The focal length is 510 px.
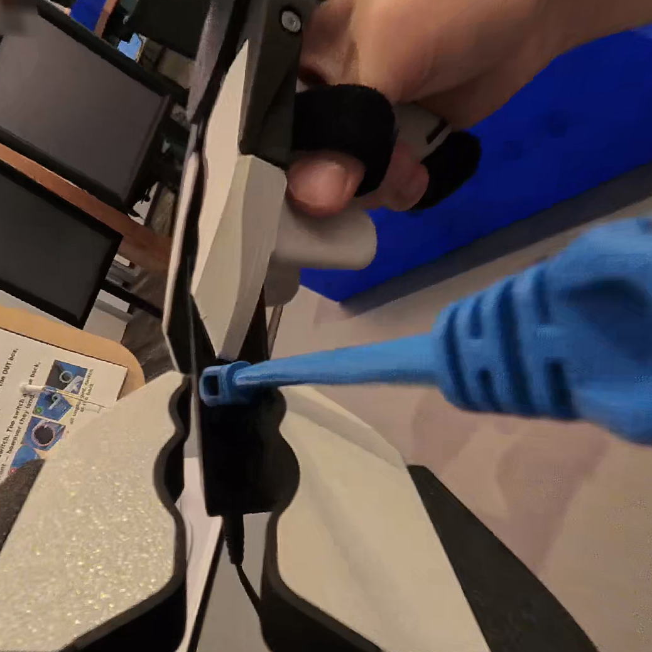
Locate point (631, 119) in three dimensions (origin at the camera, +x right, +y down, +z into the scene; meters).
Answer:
(0.149, -0.099, 0.314)

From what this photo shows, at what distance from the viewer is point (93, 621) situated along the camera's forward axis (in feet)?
0.184

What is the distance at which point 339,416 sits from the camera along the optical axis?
0.110 meters

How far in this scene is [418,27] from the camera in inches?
7.20

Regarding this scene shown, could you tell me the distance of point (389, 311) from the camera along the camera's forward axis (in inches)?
17.50

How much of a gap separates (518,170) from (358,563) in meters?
0.318

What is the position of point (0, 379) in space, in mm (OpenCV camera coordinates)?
(-291, 47, 404)

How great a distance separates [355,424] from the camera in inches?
4.23

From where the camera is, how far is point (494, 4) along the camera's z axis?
0.611 ft

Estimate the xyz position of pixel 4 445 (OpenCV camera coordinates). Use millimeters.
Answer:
(-276, 102, 382)

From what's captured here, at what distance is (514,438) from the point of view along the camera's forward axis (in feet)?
0.996

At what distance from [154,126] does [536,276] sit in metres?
1.036

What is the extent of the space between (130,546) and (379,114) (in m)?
0.143

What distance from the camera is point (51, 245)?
1052 millimetres

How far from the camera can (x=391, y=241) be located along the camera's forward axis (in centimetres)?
41.6
